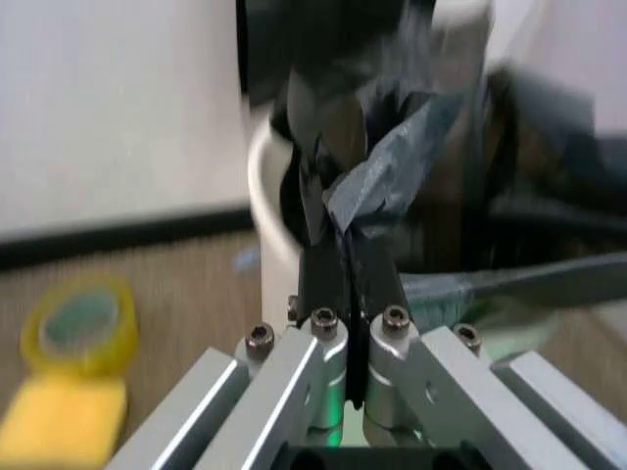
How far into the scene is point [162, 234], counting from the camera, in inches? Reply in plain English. The distance between the lens and point [162, 234] is 21 in.
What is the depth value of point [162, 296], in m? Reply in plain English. From the lens, point [162, 296] is about 0.49 m away.
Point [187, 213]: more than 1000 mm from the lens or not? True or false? False.
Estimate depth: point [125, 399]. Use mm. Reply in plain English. Looking through the camera, point [125, 399] is about 366 mm away.
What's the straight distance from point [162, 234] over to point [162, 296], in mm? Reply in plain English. The distance separating point [162, 234] and point [162, 296] is roughly 89 mm.
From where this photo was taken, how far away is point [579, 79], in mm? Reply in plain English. Along the camera's viewing axis, point [579, 79] is 591 mm out.
